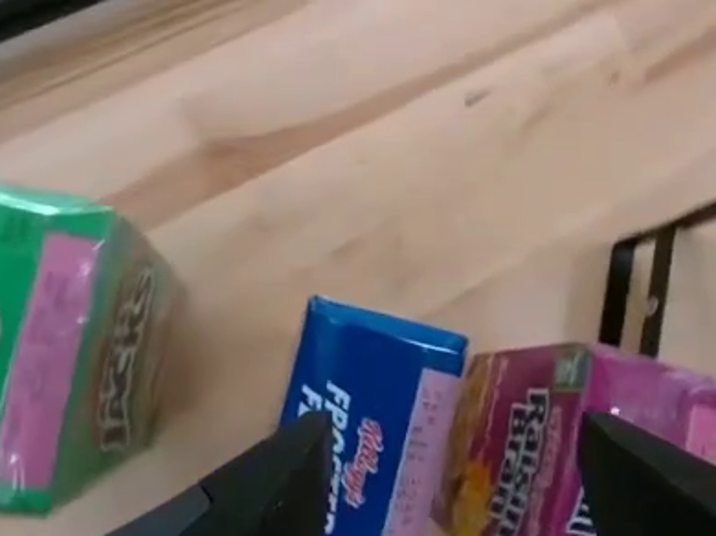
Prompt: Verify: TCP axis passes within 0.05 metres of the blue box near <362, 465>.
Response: Yep.

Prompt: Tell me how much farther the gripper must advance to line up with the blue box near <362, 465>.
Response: 1.9 centimetres more.

